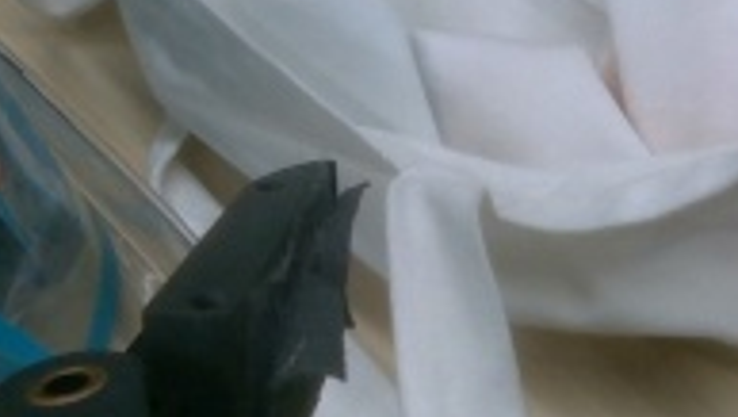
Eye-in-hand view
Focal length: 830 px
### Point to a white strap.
(453, 407)

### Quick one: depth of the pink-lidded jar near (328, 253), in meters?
I can't tell, because I don't see any pink-lidded jar.

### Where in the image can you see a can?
I don't see a can.

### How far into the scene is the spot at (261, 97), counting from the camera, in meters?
The range from the camera to the spot at (261, 97) is 0.22 m.

